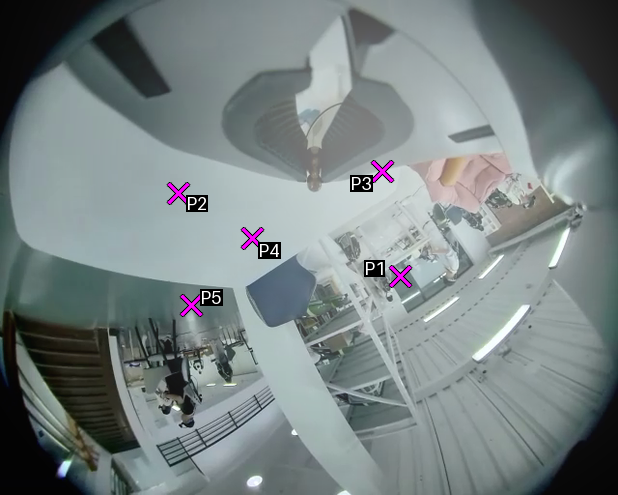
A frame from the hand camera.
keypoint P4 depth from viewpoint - 31.0 cm
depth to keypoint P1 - 421.5 cm
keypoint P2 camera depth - 15.2 cm
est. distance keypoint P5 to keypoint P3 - 225.1 cm
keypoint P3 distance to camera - 31.0 cm
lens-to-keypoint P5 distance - 149.5 cm
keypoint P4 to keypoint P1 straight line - 500.8 cm
